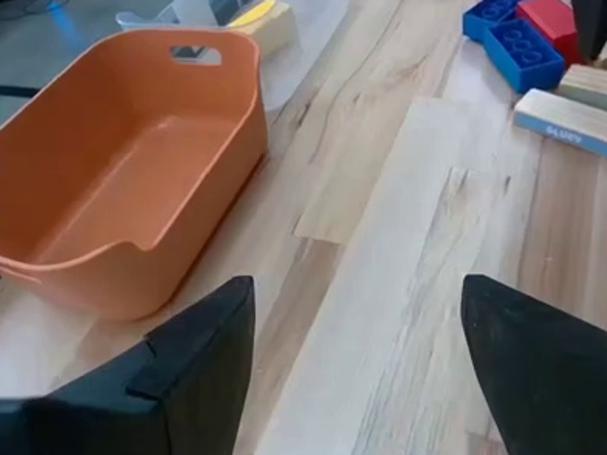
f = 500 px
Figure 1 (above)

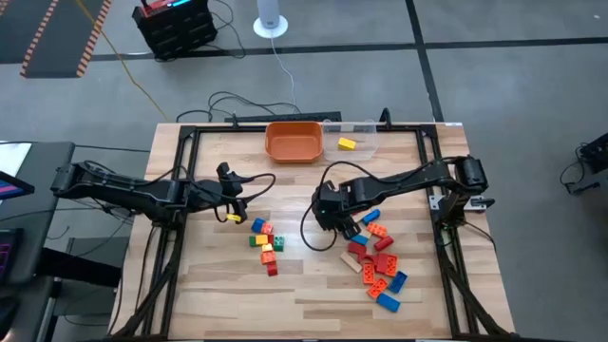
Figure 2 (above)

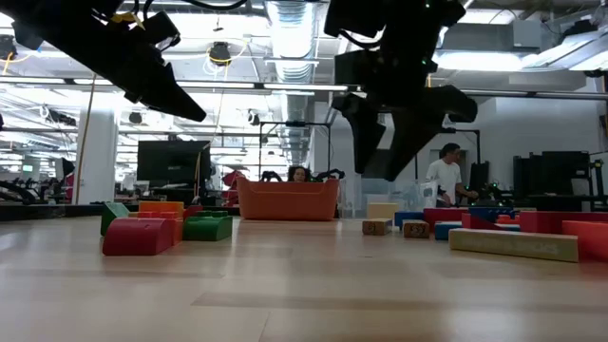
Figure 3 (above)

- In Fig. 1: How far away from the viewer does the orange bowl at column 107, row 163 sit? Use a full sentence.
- The camera depth at the orange bowl at column 107, row 163 is 393 millimetres.
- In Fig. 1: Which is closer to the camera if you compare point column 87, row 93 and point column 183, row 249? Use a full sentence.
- Between point column 87, row 93 and point column 183, row 249, the one more in the foreground is point column 183, row 249.
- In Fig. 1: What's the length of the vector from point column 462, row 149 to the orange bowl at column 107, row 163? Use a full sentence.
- The direct distance between point column 462, row 149 and the orange bowl at column 107, row 163 works out to 267 millimetres.
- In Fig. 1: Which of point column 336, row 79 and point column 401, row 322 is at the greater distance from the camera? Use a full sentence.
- Looking at point column 336, row 79 and point column 401, row 322, the one further back is point column 336, row 79.
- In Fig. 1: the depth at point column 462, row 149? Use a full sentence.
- The z-distance from the camera to point column 462, row 149 is 339 millimetres.
